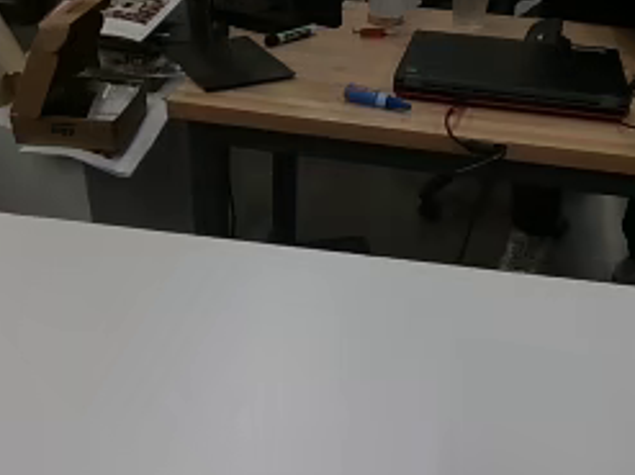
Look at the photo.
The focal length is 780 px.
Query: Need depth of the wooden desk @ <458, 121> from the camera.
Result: 119.2 cm
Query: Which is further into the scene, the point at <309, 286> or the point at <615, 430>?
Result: The point at <309, 286>
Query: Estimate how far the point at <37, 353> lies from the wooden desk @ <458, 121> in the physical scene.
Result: 78.5 cm
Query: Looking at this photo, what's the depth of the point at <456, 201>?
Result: 244.7 cm
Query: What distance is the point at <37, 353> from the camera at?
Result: 58.7 cm
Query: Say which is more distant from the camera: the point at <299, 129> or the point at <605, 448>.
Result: The point at <299, 129>
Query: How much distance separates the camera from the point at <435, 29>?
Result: 154.5 cm
